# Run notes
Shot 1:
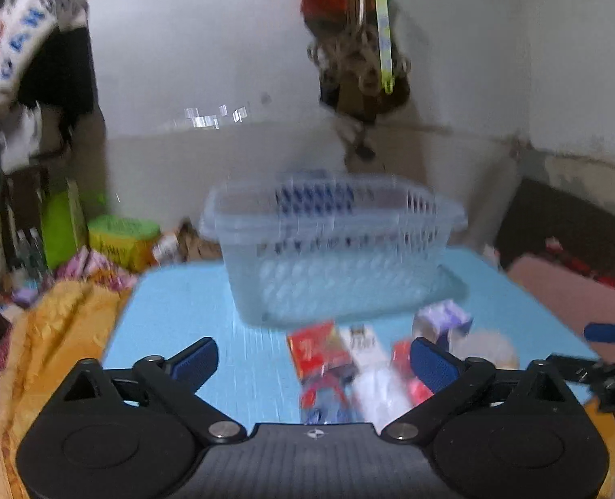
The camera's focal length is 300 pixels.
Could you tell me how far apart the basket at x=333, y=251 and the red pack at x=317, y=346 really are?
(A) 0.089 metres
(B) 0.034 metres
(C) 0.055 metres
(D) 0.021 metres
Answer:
A
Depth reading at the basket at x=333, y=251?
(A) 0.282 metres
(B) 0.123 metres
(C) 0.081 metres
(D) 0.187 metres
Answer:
A
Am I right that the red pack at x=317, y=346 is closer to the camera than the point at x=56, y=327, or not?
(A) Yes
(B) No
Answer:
A
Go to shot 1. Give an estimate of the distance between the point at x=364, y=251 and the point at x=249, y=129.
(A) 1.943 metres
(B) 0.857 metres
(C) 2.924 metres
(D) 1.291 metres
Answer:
B
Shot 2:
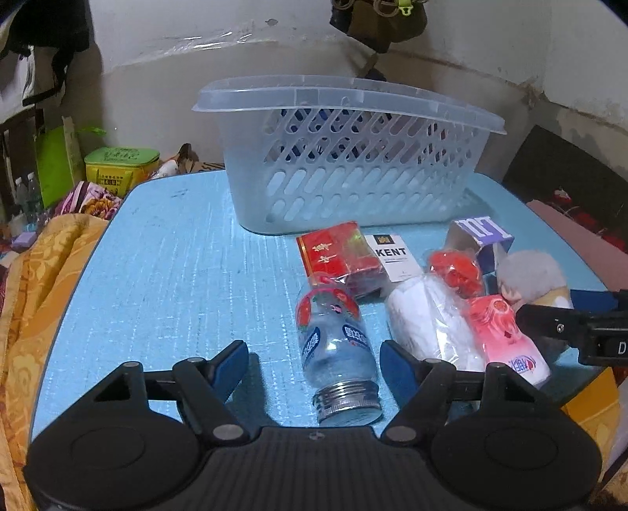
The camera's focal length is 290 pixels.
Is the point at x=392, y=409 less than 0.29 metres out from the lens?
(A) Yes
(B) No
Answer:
A
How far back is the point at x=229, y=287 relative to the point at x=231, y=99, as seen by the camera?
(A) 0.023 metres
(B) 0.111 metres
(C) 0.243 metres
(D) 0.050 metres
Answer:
D
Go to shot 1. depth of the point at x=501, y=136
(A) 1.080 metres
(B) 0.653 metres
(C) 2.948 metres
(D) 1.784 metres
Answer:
A
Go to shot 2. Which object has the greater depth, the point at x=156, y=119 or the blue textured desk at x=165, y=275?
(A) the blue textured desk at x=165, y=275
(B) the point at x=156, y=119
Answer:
B
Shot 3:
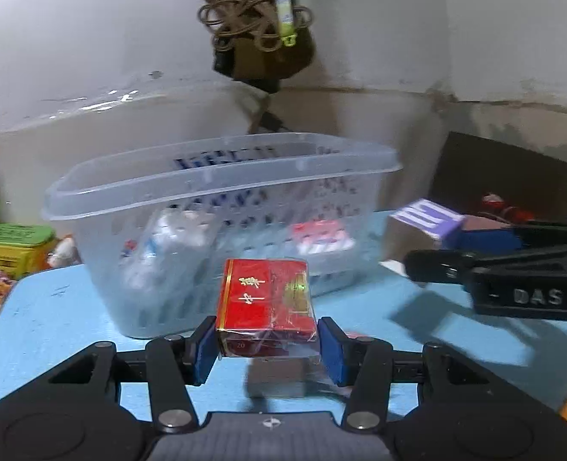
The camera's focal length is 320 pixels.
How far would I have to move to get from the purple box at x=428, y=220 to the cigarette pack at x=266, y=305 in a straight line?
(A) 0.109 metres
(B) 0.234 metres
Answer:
A
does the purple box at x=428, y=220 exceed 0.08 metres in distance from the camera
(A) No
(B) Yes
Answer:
B
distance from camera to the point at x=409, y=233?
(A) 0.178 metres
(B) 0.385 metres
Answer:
A
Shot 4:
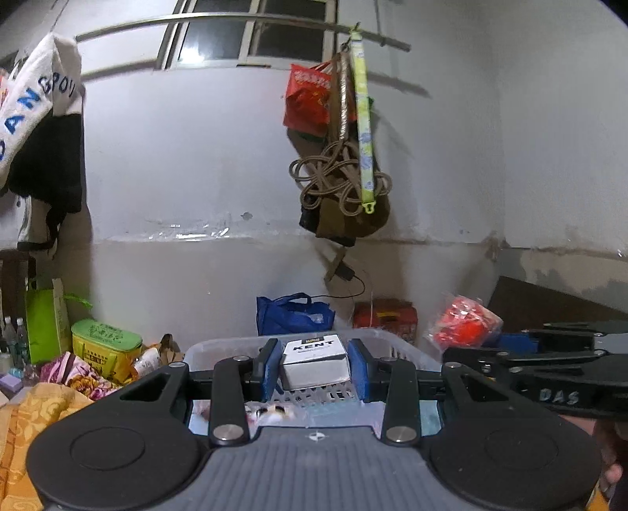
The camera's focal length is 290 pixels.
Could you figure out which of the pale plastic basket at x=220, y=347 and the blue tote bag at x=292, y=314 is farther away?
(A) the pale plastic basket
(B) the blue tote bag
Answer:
B
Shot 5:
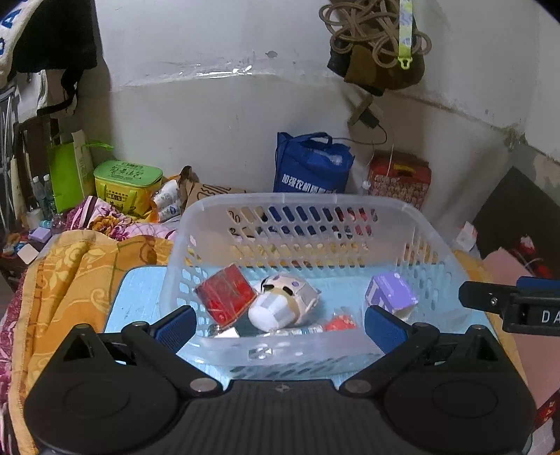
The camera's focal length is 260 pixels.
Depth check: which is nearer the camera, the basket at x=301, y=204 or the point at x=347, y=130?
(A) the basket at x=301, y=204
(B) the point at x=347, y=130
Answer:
A
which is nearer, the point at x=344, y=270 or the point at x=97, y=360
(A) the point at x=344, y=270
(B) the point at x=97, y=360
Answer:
B
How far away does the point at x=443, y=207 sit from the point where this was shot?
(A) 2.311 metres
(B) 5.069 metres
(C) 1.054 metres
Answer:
C
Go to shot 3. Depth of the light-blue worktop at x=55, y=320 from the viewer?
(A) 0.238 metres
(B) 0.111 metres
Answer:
A
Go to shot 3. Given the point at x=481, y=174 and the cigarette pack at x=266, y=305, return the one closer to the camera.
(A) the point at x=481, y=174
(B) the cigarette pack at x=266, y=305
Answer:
B
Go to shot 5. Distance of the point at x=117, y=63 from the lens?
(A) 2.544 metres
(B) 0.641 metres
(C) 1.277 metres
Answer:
B
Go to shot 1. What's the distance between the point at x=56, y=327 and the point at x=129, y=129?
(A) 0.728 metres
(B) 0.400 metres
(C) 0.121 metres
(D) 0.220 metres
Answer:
A
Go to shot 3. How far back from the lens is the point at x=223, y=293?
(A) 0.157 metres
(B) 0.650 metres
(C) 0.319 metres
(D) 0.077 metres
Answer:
A
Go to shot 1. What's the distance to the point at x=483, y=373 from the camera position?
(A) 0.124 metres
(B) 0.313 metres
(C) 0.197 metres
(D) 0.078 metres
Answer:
D
